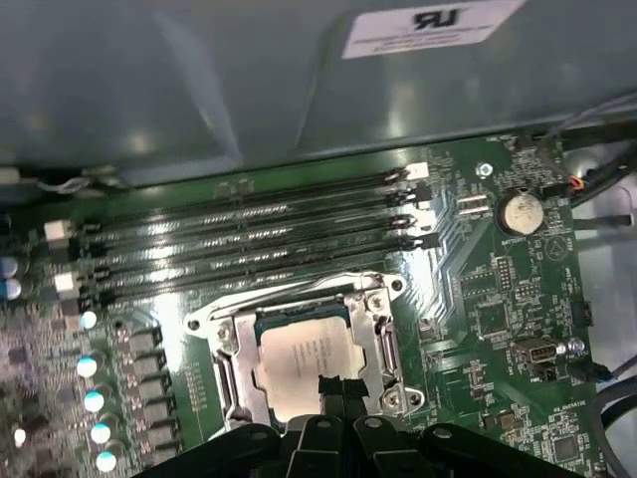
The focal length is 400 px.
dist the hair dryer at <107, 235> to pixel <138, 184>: Not in frame.
the cpu camera distance: 7 inches.
pixel <636, 199> depth value: 9 inches.
sensor-to-pixel <79, 166> distance: 6 inches.
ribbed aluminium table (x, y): No ribbed aluminium table in view.
the round coin battery depth (from camera): 7 inches.
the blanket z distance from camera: No blanket in view.
